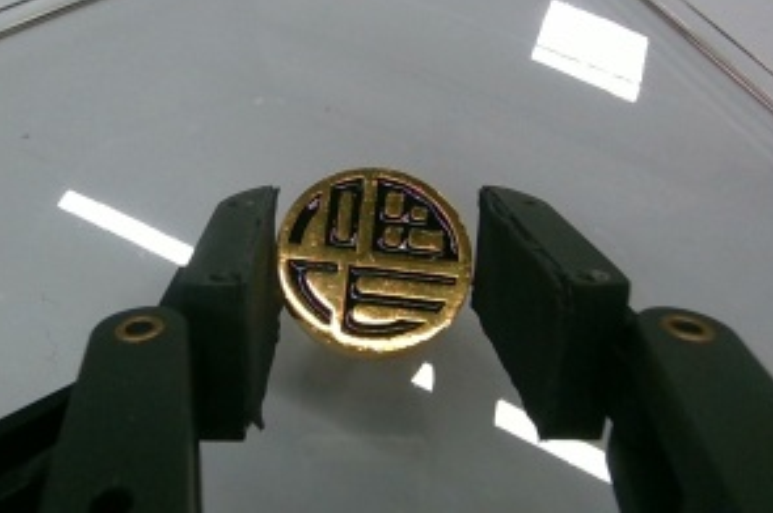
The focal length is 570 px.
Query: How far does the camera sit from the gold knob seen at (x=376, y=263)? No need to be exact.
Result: Approximately 9 centimeters.
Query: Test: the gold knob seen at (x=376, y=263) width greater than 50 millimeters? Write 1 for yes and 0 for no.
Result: 0
